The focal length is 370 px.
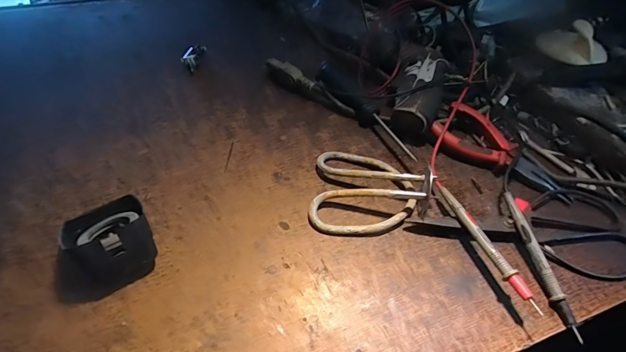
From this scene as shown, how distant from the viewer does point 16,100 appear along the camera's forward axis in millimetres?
378

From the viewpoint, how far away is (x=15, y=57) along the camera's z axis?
0.43 m

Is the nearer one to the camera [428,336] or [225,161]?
[428,336]

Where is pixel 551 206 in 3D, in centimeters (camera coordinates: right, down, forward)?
(22.9, 2.9, 35.2)

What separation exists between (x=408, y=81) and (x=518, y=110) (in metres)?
0.15

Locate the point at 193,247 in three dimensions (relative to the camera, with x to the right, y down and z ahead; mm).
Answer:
(-97, 58, 296)

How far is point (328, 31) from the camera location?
0.52m

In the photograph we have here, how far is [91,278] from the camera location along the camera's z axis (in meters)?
0.25

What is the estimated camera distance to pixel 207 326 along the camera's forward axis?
0.26m

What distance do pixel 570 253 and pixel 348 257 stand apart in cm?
19.8

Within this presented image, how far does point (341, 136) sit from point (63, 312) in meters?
0.28

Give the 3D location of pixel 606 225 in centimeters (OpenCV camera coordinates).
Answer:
(27.5, 4.6, 34.3)

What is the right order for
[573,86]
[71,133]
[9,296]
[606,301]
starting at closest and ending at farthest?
[9,296], [606,301], [71,133], [573,86]

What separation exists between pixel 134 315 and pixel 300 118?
0.25 metres

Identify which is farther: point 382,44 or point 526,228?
point 382,44

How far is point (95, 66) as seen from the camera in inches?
17.08

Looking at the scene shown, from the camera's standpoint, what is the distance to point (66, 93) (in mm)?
389

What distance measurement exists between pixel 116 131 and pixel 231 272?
0.647 feet

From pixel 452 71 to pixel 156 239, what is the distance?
16.73 inches

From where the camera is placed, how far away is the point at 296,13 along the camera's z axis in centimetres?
55.0

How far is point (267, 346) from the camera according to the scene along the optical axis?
0.25m

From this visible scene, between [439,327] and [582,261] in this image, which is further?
[582,261]

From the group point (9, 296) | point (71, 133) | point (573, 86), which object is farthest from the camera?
point (573, 86)
